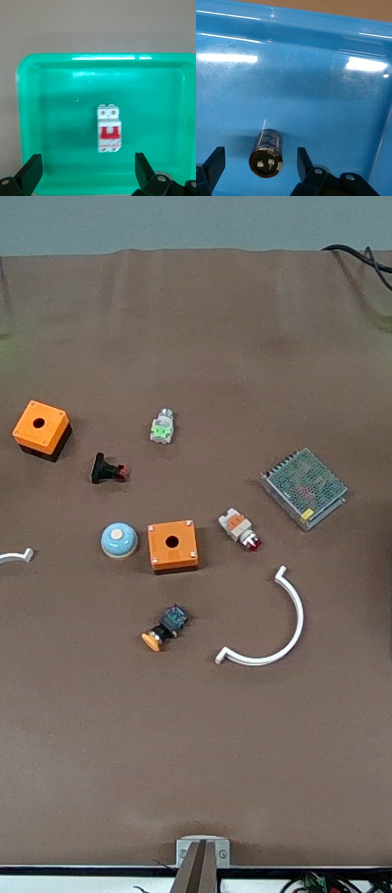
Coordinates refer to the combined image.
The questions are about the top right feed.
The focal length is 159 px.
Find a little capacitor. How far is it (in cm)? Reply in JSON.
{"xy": [266, 153], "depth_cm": 13.6}
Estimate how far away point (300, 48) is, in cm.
16.6
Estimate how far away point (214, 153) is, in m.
0.14
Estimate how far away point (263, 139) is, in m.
0.16
